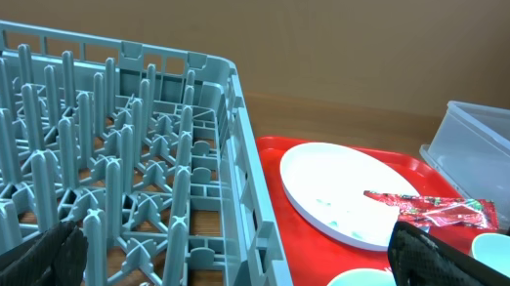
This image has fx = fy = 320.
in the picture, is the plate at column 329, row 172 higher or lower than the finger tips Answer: higher
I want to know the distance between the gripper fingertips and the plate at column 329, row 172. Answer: 370 millimetres
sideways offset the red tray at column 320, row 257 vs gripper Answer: right: 83 millimetres
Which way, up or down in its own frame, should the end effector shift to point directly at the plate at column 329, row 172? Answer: down
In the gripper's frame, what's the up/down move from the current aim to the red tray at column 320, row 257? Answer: down: 184 millimetres
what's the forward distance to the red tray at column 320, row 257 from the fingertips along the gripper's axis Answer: 154 millimetres
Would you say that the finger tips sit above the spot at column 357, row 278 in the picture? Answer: yes
